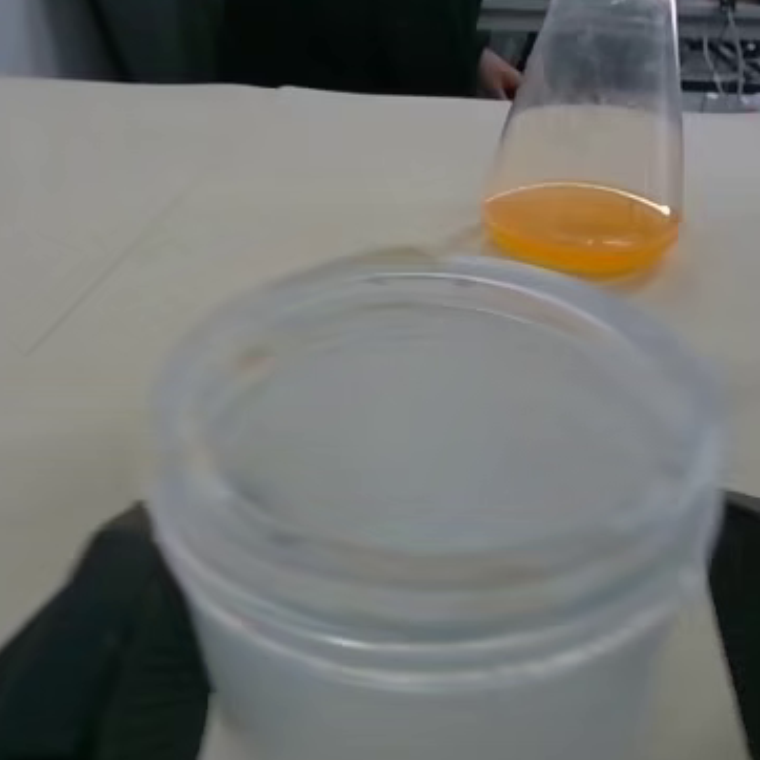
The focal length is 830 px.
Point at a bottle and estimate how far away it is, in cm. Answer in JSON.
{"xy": [622, 80], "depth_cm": 34.0}
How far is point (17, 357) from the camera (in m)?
0.324
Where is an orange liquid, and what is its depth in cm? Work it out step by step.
Location: (603, 238)
Edges: (484, 212), (671, 243)
Span in the image = sqrt((671 - 484)^2 + (243 - 212)^2) = 190 px
Actual span ≈ 8.4 cm
Depth = focal length * actual span / span in the image = 830 * 8.4 / 190 = 36.7 cm
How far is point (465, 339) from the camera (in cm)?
9.8
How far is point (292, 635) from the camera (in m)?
0.074
